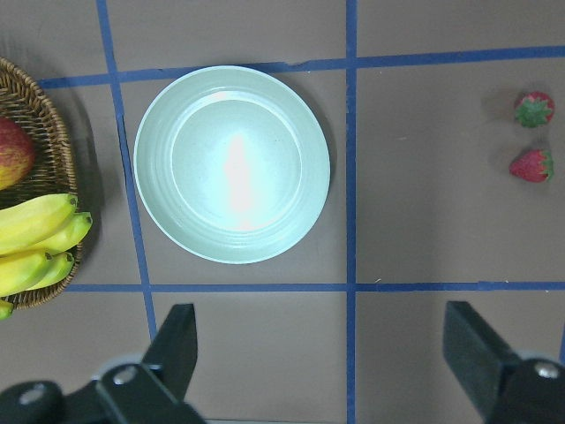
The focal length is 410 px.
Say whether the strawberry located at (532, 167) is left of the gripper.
no
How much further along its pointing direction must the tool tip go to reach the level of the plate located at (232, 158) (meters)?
~0.277 m
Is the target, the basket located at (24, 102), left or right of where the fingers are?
left
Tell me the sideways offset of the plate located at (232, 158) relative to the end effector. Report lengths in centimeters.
left 7.6 cm
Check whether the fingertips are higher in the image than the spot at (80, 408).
yes
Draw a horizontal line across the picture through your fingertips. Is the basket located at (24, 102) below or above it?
above
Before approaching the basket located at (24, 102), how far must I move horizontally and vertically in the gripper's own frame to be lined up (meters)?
left 0.292 m / up 0.094 m
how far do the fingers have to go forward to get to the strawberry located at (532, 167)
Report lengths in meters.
~0.239 m
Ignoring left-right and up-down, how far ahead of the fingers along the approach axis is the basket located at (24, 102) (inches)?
~11.2 in
